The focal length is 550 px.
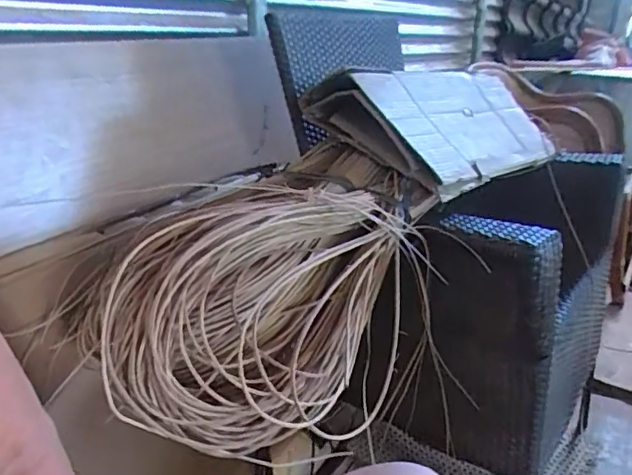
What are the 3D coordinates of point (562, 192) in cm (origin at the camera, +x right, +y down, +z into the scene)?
(50.4, -9.2, 111.0)

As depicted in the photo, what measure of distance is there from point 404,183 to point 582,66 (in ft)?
5.905

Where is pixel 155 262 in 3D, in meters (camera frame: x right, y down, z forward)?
(-0.177, 0.028, 0.610)

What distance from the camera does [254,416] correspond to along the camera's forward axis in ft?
1.921

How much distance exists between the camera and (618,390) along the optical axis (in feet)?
4.540

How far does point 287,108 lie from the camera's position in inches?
41.41

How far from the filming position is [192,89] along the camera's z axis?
4.123ft

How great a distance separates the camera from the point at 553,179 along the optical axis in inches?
43.35

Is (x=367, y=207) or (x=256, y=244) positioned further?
(x=367, y=207)

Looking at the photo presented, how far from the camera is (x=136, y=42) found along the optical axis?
119.7 centimetres

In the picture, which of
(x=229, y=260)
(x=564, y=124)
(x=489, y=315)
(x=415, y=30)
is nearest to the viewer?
(x=229, y=260)

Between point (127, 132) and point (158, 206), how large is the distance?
0.146m

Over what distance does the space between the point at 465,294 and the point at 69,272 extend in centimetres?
58.1

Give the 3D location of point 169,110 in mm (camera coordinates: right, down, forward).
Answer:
(-327, -283, 1235)

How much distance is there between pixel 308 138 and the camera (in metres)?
1.045

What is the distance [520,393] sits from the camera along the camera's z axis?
0.849 m

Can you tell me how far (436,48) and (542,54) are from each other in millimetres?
684

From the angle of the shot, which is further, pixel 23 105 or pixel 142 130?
pixel 142 130

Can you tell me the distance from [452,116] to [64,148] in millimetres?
659

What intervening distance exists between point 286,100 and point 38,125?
0.434m

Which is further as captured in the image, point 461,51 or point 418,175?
point 461,51

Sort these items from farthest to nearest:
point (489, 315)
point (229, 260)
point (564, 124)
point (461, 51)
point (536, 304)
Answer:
point (461, 51)
point (564, 124)
point (489, 315)
point (536, 304)
point (229, 260)

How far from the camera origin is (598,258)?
1.119 meters
